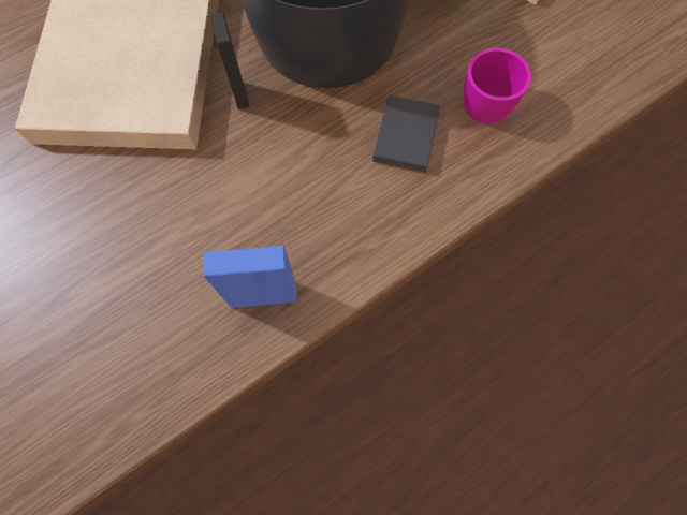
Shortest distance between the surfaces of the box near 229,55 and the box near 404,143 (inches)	4.9
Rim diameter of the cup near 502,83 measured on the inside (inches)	1.9
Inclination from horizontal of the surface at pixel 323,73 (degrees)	83
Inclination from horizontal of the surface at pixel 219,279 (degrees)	89
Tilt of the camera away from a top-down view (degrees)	19
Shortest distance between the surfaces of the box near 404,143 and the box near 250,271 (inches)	5.1
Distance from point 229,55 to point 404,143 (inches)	6.4
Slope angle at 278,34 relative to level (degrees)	88
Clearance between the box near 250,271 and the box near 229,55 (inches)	6.8
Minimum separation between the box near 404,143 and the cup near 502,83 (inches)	0.9
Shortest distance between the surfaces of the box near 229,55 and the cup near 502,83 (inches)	7.6
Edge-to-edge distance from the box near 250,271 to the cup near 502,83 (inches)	8.6
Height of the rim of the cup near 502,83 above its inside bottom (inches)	1.6
